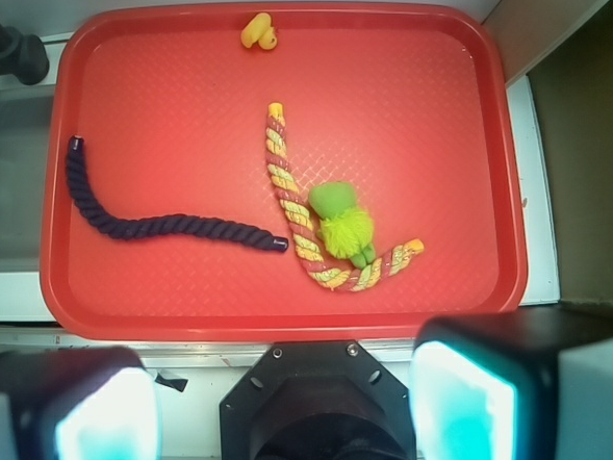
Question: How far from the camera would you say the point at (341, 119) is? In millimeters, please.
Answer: Approximately 300 millimeters

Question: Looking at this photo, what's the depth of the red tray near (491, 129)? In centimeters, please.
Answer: Approximately 30.2 centimeters

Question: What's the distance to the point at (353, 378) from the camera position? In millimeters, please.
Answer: Approximately 261 millimeters

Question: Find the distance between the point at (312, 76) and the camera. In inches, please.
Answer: Approximately 11.9 inches

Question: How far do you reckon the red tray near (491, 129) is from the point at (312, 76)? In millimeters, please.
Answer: Approximately 165 millimeters

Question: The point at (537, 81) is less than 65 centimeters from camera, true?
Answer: Yep

